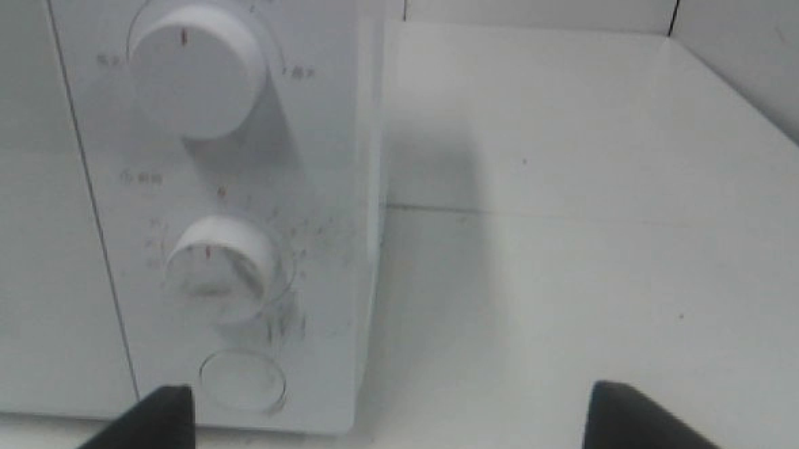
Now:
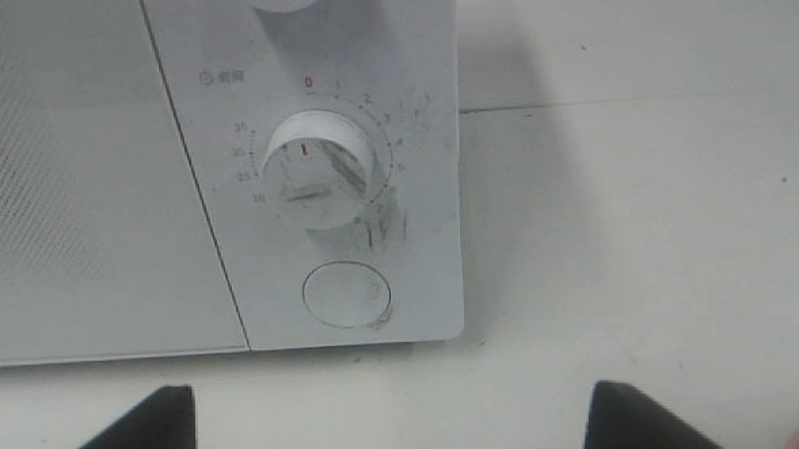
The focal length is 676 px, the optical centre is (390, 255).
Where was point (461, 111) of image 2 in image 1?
[397, 209]
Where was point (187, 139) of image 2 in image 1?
[104, 225]
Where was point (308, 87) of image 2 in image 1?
[221, 197]
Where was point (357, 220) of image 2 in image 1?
[258, 315]
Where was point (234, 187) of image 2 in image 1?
[143, 273]
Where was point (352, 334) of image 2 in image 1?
[244, 420]
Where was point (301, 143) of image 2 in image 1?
[206, 247]
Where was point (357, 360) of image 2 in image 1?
[249, 443]
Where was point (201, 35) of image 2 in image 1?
[127, 140]
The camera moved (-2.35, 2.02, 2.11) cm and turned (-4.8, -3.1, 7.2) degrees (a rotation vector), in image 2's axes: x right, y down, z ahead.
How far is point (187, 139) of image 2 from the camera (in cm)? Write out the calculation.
Match in image 1: (104, 225)
Lens distortion: small
Corrected for the turn = (104, 225) rotated by (4.8, 3.1, -7.2) degrees = (140, 203)
Disparity in y = 203 - 139 = 64 px
Pixels from centre = 203 - 255 = -52 px
Depth = (focal length · move down - pixels from centre · move ahead) / disparity = (676 · 2.02 - (-52) · 2.11) / 64 = (1365.52 - (-109.72)) / 64 = 1475.24 / 64 = 23.1 cm
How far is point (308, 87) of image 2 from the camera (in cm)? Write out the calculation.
Match in image 1: (221, 197)
Lens distortion: small
Corrected for the turn = (221, 197) rotated by (4.8, 3.1, -7.2) degrees = (248, 160)
Disparity in y = 160 - 87 = 73 px
Pixels from centre = 160 - 255 = -95 px
Depth = (focal length · move down - pixels from centre · move ahead) / disparity = (676 · 2.02 - (-95) · 2.11) / 73 = (1365.52 - (-200.45)) / 73 = 1565.97 / 73 = 21.5 cm
